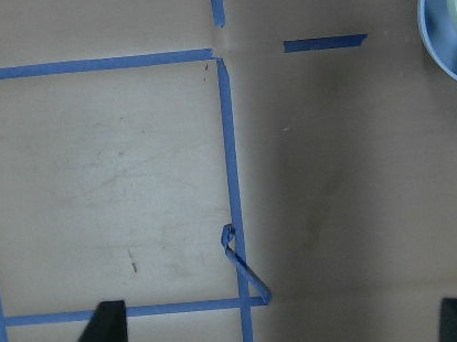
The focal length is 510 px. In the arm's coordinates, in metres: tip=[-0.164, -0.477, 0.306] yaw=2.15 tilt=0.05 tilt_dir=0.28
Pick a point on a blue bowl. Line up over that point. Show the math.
Blue bowl: pixel (444, 44)
Spot straight below the gripper: (265, 133)
Error right in the picture ≈ 0.142 m
Error up in the picture ≈ 0.079 m
Picture right, in the arm's axes = (cos(yaw), sin(yaw)) = (cos(2.15), sin(2.15)) = (-0.547, 0.837)
Picture up, in the arm's axes = (-sin(yaw), cos(yaw)) = (-0.837, -0.547)
Move = error right * picture right + error up * picture up = 0.142 * (-0.547, 0.837) + 0.079 * (-0.837, -0.547) = (-0.144, 0.076) m
Target = tip + move = (-0.164, -0.477) + (-0.144, 0.076) = (-0.308, -0.401) m
Length of the move = sqrt((-0.144)^2 + 0.076^2) = 0.163 m
Lined up already (within 0.02 m)? 0.163 >= 0.02, so no
